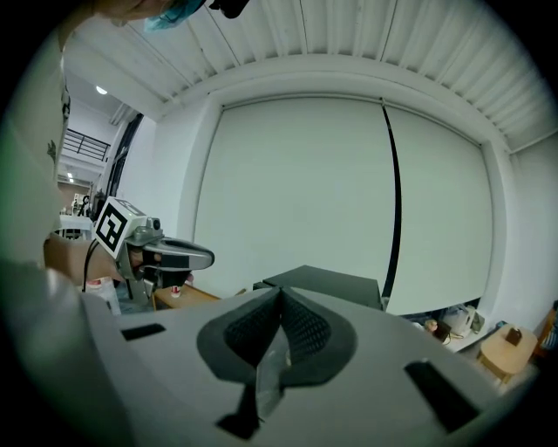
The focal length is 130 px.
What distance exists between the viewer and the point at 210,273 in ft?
3.621

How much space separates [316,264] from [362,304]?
0.630 m

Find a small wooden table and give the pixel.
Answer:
(503,342)

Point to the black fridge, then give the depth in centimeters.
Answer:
(336, 285), 44.2 centimeters

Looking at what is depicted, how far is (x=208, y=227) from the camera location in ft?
3.694

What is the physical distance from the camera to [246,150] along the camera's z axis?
109.0cm

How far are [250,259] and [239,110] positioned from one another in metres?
1.555

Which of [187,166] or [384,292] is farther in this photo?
[187,166]

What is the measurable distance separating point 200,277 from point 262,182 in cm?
109.6

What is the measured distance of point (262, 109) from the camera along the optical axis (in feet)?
3.569

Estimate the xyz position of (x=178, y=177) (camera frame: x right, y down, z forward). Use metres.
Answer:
(-0.966, -0.424, 1.003)

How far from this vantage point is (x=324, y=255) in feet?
3.032

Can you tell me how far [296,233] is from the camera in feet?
3.185

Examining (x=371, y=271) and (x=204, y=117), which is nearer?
(x=371, y=271)

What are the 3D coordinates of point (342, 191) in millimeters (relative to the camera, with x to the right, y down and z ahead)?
(450, -235, 918)

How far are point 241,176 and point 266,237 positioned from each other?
22.39 inches

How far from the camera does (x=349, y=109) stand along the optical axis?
92.2 centimetres

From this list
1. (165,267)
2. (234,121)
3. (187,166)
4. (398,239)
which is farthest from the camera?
(234,121)

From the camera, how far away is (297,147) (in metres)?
0.998
